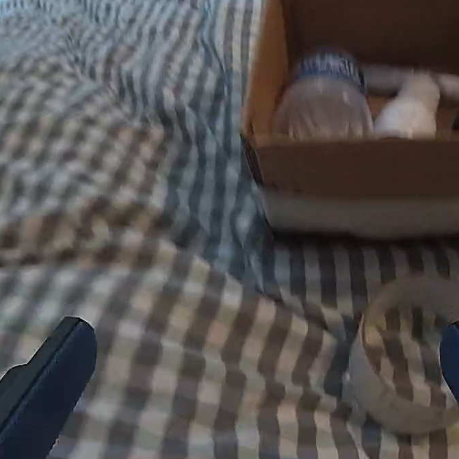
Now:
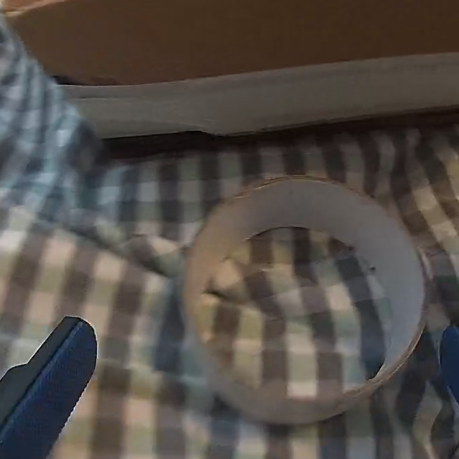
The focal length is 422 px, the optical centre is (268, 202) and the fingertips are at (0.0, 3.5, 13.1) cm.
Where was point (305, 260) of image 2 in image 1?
[419, 329]
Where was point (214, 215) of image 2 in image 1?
[374, 299]
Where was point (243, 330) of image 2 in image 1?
[381, 373]
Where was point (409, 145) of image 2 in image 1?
out of view
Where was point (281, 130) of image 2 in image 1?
[406, 237]
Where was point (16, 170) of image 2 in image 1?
[200, 242]
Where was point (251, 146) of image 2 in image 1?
[384, 246]
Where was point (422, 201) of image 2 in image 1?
out of view
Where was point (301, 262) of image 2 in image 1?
[417, 330]
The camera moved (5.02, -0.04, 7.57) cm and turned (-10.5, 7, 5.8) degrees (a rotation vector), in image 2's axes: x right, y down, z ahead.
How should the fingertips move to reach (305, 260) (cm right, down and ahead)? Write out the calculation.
Same point in image 1: (419, 329)
Lens distortion: too large to triangulate
Estimated depth ≈ 16.9 cm
Right of the camera = (x - centre x) × depth / focal length = (305 - 268) × 16.9 / 422 = 1.5 cm
Down from the camera = (y - centre y) × depth / focal length = (260 - 202) × 16.9 / 422 = 2.3 cm
Offset = (right, down, depth) - fingertips = (1.5, 2.3, 16.9) - (0.0, 3.5, 13.1) = (1.5, -1.2, 3.8) cm
Would the fingertips close on that exact spot? no
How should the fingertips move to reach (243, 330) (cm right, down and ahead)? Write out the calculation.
Same point in image 1: (381, 373)
Lens distortion: too large to triangulate
Estimated depth ≈ 14.9 cm
Right of the camera = (x - centre x) × depth / focal length = (243 - 268) × 14.9 / 422 = -0.9 cm
Down from the camera = (y - centre y) × depth / focal length = (330 - 202) × 14.9 / 422 = 4.5 cm
Offset = (right, down, depth) - fingertips = (-0.9, 4.5, 14.9) - (0.0, 3.5, 13.1) = (-0.9, 1.0, 1.8) cm
Would the fingertips close on that exact spot? maybe
